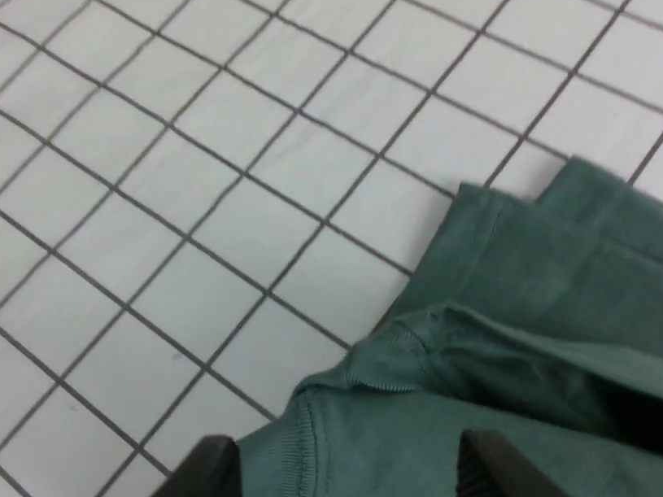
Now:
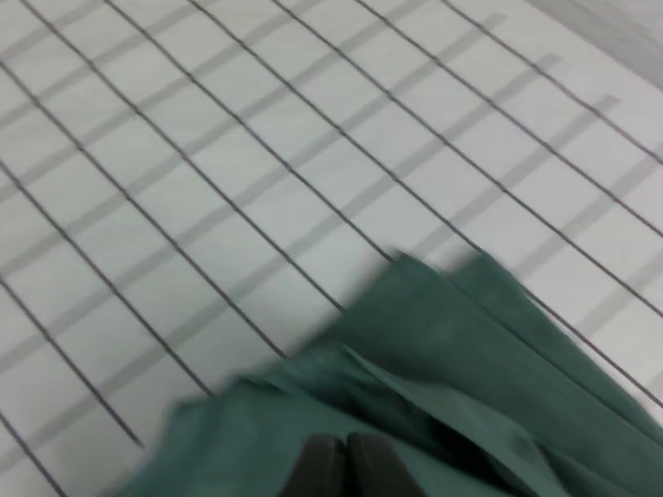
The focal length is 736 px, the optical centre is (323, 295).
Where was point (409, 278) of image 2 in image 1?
[484, 214]
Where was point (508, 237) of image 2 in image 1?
[594, 131]
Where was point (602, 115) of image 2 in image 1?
out of view
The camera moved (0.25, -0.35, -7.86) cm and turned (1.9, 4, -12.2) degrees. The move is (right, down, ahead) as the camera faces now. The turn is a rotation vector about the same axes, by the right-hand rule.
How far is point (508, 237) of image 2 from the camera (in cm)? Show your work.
In image 1: (594, 131)
Lens distortion: small
Corrected for the turn = (594, 131) rotated by (-1.9, -4, 12.2) degrees = (561, 214)
Shift in x = 561 − 508 = 53 px
Pixels from centre = 561 − 323 = 238 px
Depth = (focal length × move right − pixels from centre × move ahead) / shift = (736 × 0.25 − 238 × (-7.86)) / 53 = (184 − (-1870.68)) / 53 = 2054.68 / 53 = 38.8 cm
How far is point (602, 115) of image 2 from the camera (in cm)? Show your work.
In image 1: out of view, so can't triangulate
Depth by eye ≈ 42.9 cm
